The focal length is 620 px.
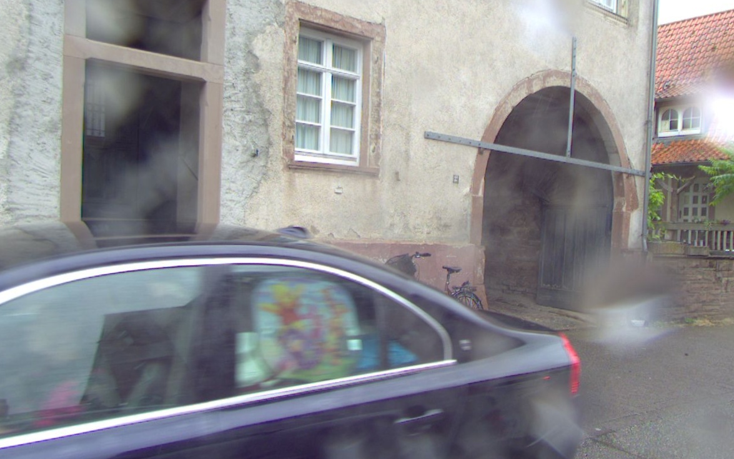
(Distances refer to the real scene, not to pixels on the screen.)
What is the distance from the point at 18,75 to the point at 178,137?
2.58m

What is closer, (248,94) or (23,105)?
(23,105)

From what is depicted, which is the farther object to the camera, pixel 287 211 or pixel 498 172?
pixel 498 172

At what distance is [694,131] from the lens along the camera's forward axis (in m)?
20.5

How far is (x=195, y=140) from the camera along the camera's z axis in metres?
6.13

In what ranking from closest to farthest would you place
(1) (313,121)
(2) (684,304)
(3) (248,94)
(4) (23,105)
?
(4) (23,105) < (3) (248,94) < (1) (313,121) < (2) (684,304)

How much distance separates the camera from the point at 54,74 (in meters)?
5.20

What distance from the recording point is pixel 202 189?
610cm

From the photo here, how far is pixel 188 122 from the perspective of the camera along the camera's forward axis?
7.52m

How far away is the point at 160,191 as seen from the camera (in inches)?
302

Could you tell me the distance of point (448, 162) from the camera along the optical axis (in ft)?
26.9

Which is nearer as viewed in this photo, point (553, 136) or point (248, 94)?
point (248, 94)

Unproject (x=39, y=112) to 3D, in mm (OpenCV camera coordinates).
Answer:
(-2757, -938, 5143)

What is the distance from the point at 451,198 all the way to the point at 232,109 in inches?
128

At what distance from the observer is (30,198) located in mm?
5153

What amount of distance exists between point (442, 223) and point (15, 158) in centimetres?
501

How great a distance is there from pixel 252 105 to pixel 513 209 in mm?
7816

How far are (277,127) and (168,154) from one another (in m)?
1.96

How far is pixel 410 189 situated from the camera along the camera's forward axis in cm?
777

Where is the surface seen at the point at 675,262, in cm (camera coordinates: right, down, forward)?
(584, 61, 1176)

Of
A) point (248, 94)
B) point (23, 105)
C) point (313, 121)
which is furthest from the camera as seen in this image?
point (313, 121)

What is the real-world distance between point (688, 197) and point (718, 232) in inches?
61.5

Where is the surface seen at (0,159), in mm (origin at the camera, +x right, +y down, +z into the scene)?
(-2996, -550, 4998)
